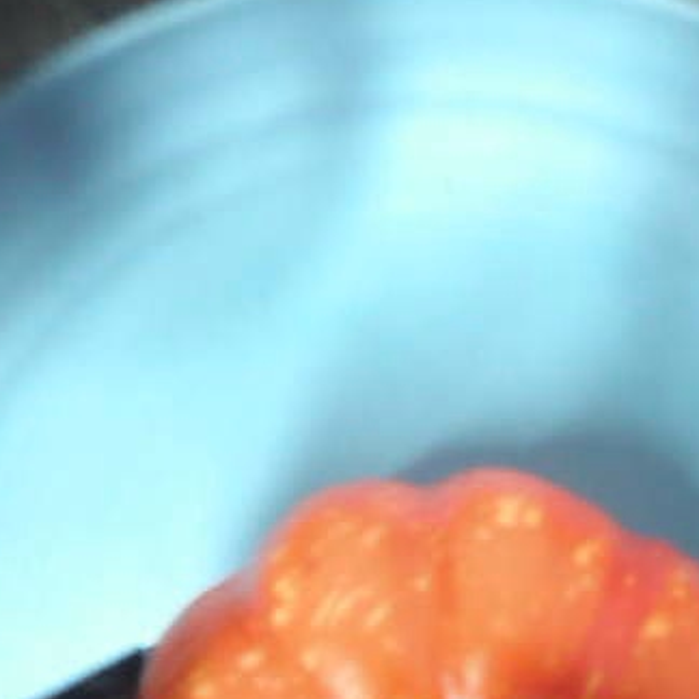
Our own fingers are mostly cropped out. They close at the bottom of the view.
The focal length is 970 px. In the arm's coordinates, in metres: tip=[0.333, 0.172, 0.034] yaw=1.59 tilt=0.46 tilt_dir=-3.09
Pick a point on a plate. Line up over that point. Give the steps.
Plate: at (311, 229)
Going straight down, the gripper lands at: (465, 672)
Error right in the picture ≈ -0.026 m
Error up in the picture ≈ 0.069 m
Picture right, in the arm's axes = (cos(yaw), sin(yaw)) = (cos(1.59), sin(1.59)) = (-0.019, 1.000)
Picture up, in the arm's axes = (-sin(yaw), cos(yaw)) = (-1.000, -0.019)
Move = error right × picture right + error up × picture up = -0.026 × (-0.019, 1.000) + 0.069 × (-1.000, -0.019) = (-0.069, -0.027) m
Target = tip + move = (0.333, 0.172) + (-0.069, -0.027) = (0.264, 0.145) m
Length of the move = √((-0.069)² + (-0.027)²) = 0.074 m
Lined up before the move (within 0.02 m)? 0.074 ≥ 0.02, so no
